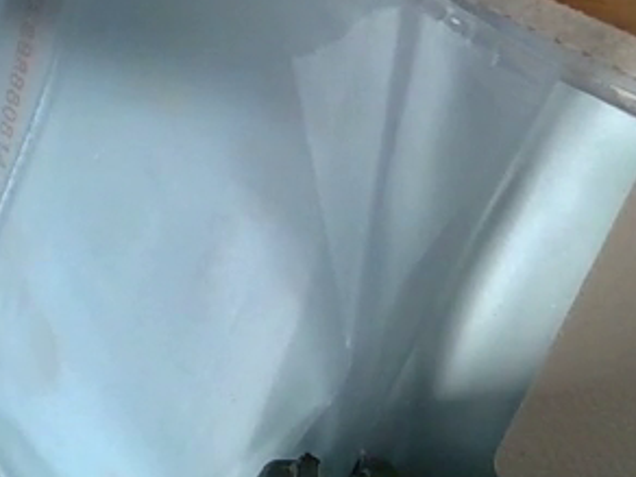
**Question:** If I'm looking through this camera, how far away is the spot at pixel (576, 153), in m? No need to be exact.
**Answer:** approx. 0.07 meters

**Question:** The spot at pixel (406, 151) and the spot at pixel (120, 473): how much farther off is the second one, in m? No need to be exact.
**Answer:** approx. 0.03 meters

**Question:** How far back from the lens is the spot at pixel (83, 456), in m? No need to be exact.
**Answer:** approx. 0.12 meters

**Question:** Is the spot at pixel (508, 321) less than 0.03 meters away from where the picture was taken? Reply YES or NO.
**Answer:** NO

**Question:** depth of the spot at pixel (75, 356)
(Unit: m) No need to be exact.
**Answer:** approx. 0.12 meters

